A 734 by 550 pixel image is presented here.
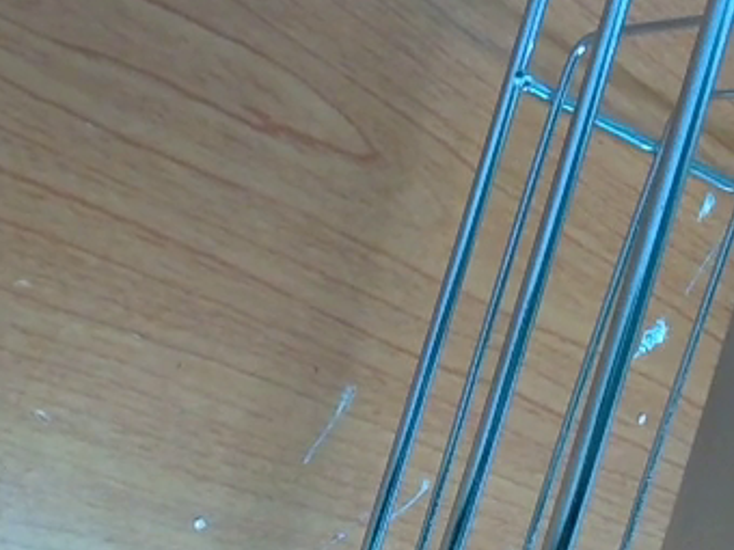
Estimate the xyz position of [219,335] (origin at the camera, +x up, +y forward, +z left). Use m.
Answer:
(-0.012, 0.171, 0.030)

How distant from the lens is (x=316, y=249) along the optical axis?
0.592 feet

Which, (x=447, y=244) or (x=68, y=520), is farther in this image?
(x=447, y=244)

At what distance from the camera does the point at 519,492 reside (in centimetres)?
21.7

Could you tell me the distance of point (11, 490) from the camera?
0.499 ft

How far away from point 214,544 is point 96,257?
0.218ft

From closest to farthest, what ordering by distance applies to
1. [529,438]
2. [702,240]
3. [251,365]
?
[251,365] → [529,438] → [702,240]

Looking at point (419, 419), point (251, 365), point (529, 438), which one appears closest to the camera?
point (251, 365)

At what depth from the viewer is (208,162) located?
166 millimetres

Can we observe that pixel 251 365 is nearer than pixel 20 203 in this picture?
No

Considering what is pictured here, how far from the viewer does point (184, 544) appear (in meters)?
0.171

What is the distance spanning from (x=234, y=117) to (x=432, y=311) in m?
0.064

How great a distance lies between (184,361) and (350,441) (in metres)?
0.044

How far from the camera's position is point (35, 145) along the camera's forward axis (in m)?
0.149

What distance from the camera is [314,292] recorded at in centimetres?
18.1

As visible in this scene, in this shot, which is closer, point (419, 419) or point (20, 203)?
point (20, 203)

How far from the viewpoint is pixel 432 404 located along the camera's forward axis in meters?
0.200

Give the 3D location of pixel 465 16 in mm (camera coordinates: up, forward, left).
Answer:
(57, 193, -21)

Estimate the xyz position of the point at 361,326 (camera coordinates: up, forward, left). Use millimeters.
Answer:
(-12, 188, 1)

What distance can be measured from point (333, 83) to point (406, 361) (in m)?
0.064

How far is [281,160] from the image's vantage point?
17.4 centimetres

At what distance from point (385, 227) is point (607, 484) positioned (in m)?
0.101
